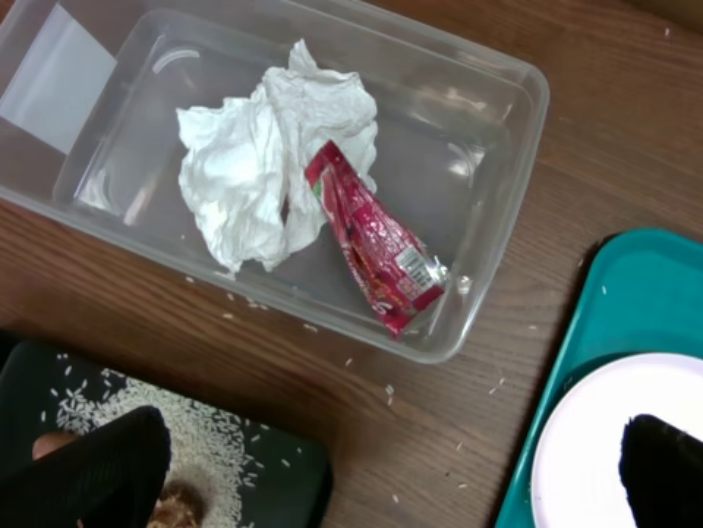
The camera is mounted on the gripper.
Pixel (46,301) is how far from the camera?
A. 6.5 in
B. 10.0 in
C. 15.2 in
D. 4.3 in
C. 15.2 in
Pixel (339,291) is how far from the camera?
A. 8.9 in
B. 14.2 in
B. 14.2 in
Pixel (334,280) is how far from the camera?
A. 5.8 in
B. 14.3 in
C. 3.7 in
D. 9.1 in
B. 14.3 in
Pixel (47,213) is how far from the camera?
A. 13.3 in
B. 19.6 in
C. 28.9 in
A. 13.3 in
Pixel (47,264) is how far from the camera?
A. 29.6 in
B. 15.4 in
B. 15.4 in
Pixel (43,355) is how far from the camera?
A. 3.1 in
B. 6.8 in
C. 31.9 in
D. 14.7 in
D. 14.7 in
